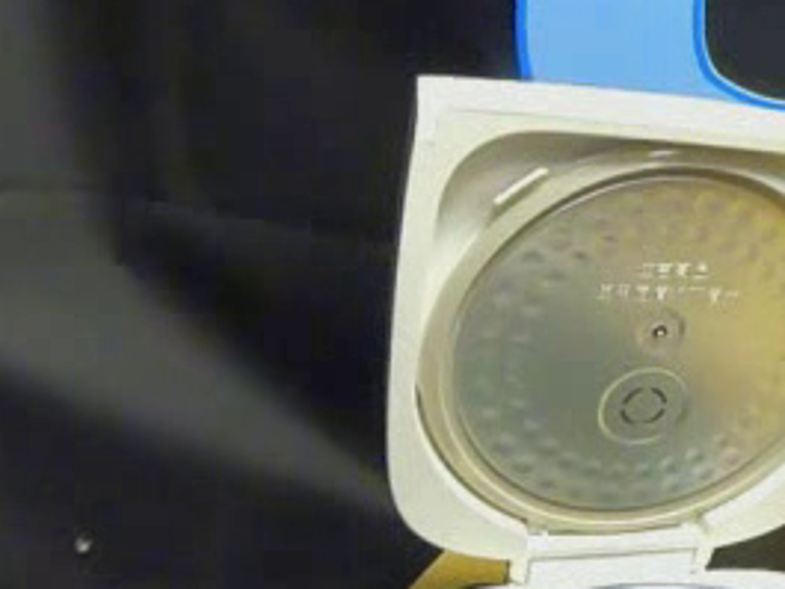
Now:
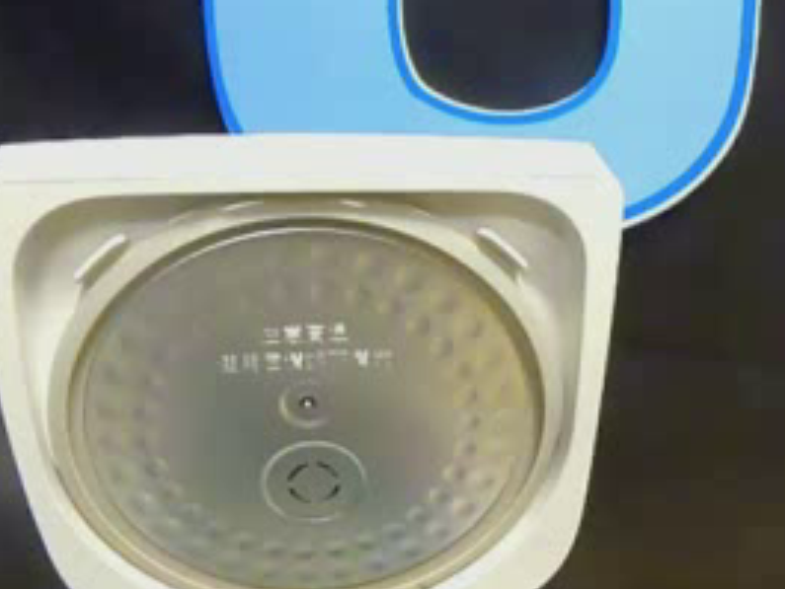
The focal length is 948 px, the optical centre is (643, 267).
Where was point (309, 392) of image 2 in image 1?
[664, 322]
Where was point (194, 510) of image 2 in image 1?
[531, 428]
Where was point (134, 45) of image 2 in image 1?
[428, 17]
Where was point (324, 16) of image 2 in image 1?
[631, 3]
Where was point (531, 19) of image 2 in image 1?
out of view
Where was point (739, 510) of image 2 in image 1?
out of view
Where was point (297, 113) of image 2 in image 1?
[595, 90]
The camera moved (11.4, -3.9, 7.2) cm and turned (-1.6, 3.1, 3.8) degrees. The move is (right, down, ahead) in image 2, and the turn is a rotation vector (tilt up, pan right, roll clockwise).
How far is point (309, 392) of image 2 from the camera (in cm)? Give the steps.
Match in image 1: (664, 322)
Lens distortion: too large to triangulate
Estimated depth ≈ 34.2 cm
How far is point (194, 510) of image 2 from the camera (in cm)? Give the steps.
Match in image 1: (531, 428)
Lens distortion: too large to triangulate
Estimated depth ≈ 34.1 cm
